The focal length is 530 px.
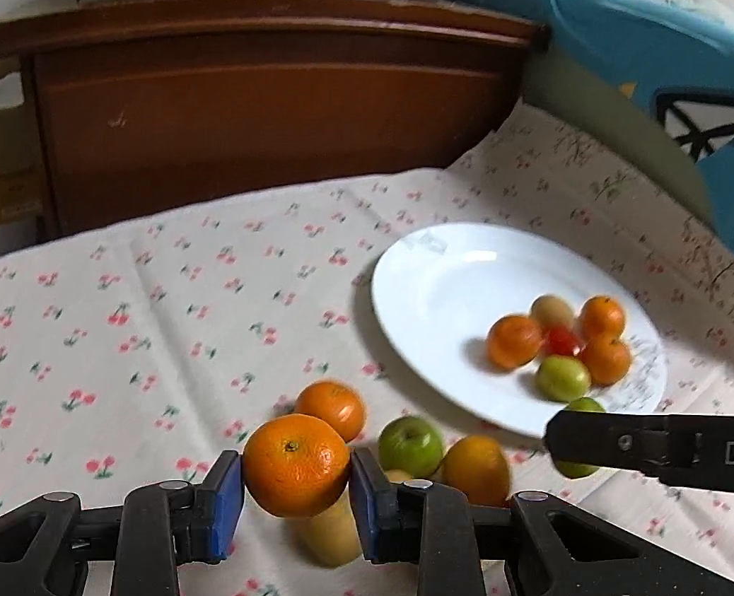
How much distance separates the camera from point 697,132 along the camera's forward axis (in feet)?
1.106

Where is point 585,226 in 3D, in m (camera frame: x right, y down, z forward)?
(0.191, -0.063, 0.430)

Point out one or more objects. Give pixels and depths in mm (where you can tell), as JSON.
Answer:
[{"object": "yellowish fruit", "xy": [331, 536], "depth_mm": 188}, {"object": "green fruit", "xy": [410, 447], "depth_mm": 219}, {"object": "brown wooden headboard", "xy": [271, 115], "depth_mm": 422}, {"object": "blue cushion", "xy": [723, 80]}]

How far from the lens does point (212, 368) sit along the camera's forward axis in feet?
0.881

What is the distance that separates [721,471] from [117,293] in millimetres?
318

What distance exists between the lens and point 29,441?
0.690 ft

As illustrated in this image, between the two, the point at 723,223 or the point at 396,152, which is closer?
the point at 723,223

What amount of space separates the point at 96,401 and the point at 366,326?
0.160m

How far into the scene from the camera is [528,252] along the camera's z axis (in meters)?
0.399

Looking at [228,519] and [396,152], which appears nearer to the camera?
[228,519]

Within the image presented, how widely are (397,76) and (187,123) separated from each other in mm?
187

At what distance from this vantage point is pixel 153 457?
8.65 inches

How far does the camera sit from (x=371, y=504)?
10.8 cm

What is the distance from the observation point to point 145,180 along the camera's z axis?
1.342 ft

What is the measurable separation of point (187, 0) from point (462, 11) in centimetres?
23.2

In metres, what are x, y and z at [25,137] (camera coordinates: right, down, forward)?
(-0.340, -0.172, 0.439)

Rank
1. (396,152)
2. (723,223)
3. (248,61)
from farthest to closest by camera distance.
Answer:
(396,152)
(248,61)
(723,223)

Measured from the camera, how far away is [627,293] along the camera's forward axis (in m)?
0.395
